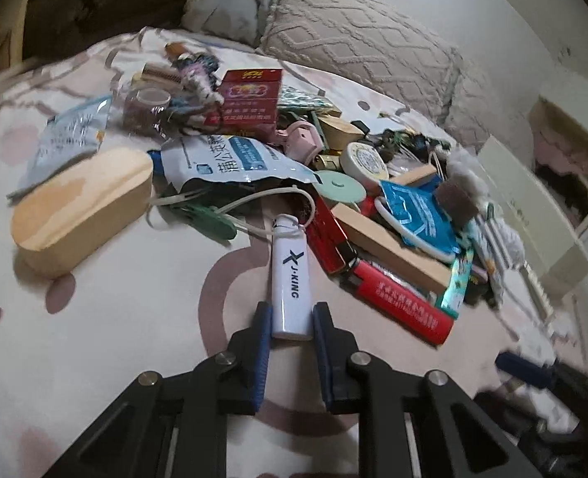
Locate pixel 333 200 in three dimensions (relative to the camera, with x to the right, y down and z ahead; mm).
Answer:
(28, -27, 178)

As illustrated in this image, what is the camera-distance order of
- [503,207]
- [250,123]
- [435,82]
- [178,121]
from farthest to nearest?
[435,82] > [503,207] > [250,123] > [178,121]

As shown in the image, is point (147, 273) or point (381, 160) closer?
point (147, 273)

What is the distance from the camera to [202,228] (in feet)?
0.423

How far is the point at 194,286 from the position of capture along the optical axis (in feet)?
0.348

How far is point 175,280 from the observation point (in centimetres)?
10.4

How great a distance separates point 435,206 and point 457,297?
7.6cm

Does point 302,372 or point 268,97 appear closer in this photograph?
point 302,372

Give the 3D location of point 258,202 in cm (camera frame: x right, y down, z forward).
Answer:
(-2.2, -2.3, 15.6)

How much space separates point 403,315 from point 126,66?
0.418 m

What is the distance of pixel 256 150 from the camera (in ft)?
0.508

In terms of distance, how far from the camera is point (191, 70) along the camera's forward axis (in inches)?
6.22

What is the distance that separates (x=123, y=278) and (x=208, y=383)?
6.4 centimetres

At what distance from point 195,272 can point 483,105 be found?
1.109m

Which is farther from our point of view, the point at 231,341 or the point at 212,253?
the point at 212,253

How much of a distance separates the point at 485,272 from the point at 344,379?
0.622 ft

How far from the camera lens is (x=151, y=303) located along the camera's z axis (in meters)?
0.093

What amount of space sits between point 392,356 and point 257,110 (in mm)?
187

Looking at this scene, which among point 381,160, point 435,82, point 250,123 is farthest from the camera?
point 435,82

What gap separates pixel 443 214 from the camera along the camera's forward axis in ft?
0.606

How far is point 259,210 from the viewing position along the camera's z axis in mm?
152

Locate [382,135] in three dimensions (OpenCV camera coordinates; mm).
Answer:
(124, -145, 320)

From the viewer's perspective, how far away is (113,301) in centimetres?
8.5
